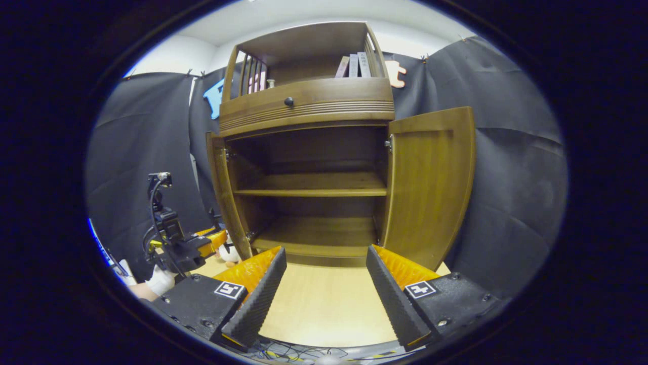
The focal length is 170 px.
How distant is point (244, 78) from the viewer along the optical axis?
0.20 metres

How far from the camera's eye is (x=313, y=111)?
0.13m

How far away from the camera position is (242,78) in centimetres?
18.9

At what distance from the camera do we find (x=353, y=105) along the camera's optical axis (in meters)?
0.12

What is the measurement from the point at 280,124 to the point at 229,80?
137 mm

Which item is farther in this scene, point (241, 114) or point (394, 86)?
point (394, 86)

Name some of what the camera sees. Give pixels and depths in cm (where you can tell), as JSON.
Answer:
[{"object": "wooden shoe cabinet", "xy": [309, 101], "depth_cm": 12.6}, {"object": "dark knob", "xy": [289, 101], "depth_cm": 12.3}, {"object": "light wooden floor", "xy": [324, 308]}]

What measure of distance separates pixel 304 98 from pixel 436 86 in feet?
1.36

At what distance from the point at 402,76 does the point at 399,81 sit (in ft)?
0.08

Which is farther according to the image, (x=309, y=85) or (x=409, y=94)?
(x=409, y=94)

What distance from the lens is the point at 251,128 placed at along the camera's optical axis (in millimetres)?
137

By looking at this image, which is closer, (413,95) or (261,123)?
(261,123)

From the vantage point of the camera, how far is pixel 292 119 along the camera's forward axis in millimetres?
132

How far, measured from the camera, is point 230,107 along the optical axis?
133 millimetres

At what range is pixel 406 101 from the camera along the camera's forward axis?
29.8cm

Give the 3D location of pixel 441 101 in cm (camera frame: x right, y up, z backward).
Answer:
(30.1, 24.8, -27.8)

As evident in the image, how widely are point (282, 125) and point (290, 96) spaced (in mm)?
34

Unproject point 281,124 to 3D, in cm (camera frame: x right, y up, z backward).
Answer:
(-4.0, 6.4, -13.4)
